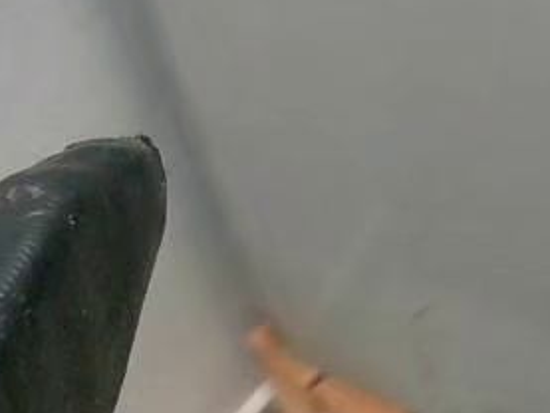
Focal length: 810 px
Q: Which object, the surface at (292, 324) or the surface at (66, 157), has more distance to the camera?
A: The surface at (292, 324).
Q: What's the depth of the surface at (106, 388) in this frame?
A: ~8.8 centimeters.
Q: I need the actual distance from the surface at (128, 296) to the surface at (292, 324), not the on-screen one.
A: ~73.8 centimeters.
Q: Would you say the surface at (233, 368) sits under 50 centimeters away from the camera? Yes or no?
A: No.
Q: what is distance between the surface at (106, 388) and the surface at (233, 368)
A: ~87.9 centimeters.
Q: How far back from the lens is the surface at (110, 263)?
A: ~8.6 centimeters.
Q: How far is the surface at (106, 227) from where the picture was taken?
A: ~8.4 centimeters.
